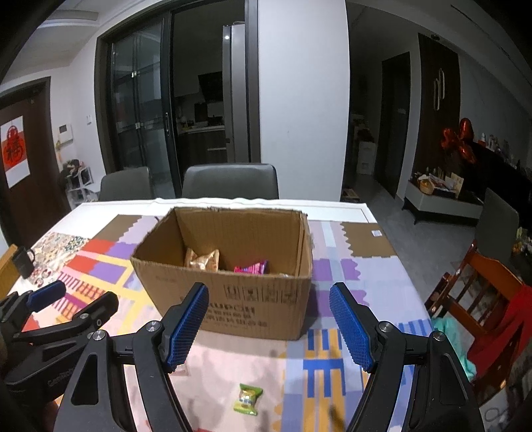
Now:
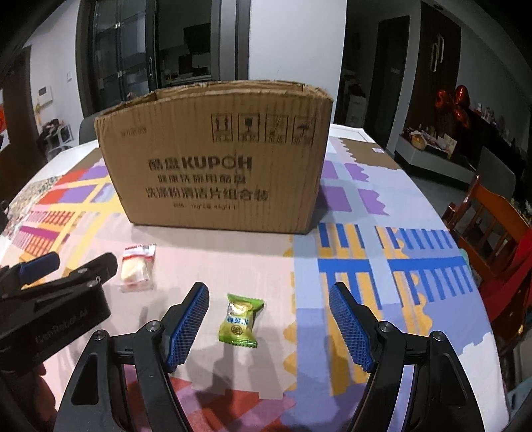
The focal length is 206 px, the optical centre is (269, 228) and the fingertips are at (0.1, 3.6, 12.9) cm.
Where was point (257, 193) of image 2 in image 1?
[260, 323]
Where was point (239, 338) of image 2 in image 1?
[246, 410]
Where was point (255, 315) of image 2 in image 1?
[257, 398]
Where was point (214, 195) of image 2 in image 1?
[229, 321]
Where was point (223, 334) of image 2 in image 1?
[236, 407]
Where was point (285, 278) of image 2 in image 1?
[278, 374]
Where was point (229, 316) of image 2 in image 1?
[240, 398]
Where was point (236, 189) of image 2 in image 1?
[245, 320]
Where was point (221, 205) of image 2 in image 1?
[234, 325]
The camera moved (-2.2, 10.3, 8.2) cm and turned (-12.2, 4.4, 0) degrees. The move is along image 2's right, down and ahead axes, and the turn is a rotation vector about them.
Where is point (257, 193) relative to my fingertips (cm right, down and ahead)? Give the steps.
Same point in image 1: (260, 323)
Lens distortion: too large to triangulate
Depth ≈ 19.0 cm
Right of the camera = (x - centre x) · depth / focal length = (257 - 269) · 19.0 / 206 = -1.1 cm
Down from the camera = (y - centre y) · depth / focal length = (193 - 228) · 19.0 / 206 = -3.2 cm
Offset = (right, down, depth) - fingertips = (-1.1, -3.2, 19.0) - (0.1, 3.6, 12.9) = (-1.2, -6.8, 6.1) cm
Between the fingers? no
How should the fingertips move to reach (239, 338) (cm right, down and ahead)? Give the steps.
Same point in image 1: (246, 410)
Lens distortion: too large to triangulate
Depth ≈ 14.4 cm
Right of the camera ≈ -2.3 cm
Down from the camera ≈ 8.6 cm
Offset = (right, down, depth) - fingertips = (-2.3, 8.6, 14.4) - (0.1, 3.6, 12.9) = (-2.4, 5.0, 1.5) cm
Between the fingers? no
